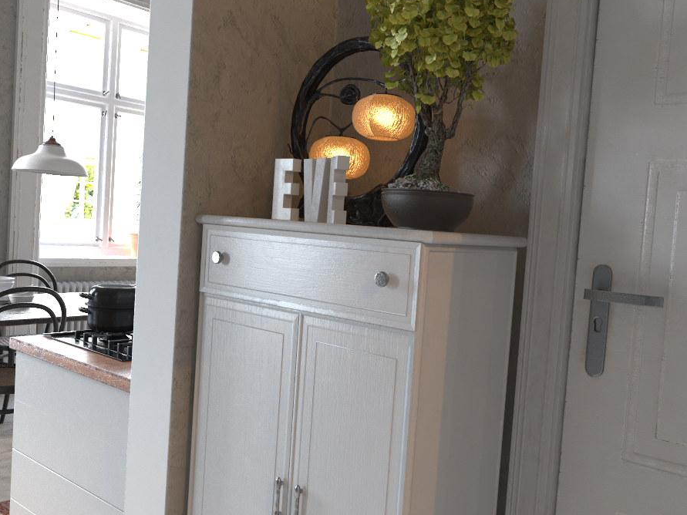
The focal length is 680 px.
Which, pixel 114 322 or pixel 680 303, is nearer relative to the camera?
pixel 680 303

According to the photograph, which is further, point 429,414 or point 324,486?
point 324,486

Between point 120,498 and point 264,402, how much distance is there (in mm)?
658

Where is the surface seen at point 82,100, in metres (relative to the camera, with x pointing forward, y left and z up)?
(5.31, 1.98, 1.19)

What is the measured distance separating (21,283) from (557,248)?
418 centimetres

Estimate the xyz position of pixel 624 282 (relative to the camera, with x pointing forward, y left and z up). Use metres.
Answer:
(1.33, -0.56, -0.05)

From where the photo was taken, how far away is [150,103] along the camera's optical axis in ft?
5.46

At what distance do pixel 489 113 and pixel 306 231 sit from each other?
21.2 inches

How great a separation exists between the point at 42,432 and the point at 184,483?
725mm

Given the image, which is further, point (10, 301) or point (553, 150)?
point (10, 301)

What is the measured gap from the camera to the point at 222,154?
5.40 feet

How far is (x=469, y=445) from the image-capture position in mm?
1349

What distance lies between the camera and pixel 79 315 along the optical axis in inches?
142

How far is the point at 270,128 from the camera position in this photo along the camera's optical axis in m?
1.75

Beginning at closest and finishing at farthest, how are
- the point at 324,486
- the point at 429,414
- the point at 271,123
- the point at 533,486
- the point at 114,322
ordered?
the point at 429,414 < the point at 324,486 < the point at 533,486 < the point at 271,123 < the point at 114,322

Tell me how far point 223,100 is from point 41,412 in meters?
1.17

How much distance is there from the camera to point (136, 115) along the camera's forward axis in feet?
18.6

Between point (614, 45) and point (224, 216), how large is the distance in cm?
90

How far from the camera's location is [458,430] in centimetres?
131

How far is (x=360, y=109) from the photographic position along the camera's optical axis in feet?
5.06

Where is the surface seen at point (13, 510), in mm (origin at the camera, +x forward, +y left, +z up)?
(2261, 1060, -815)

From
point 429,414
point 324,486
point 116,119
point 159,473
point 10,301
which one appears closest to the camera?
point 429,414

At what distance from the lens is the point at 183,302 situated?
63.0 inches
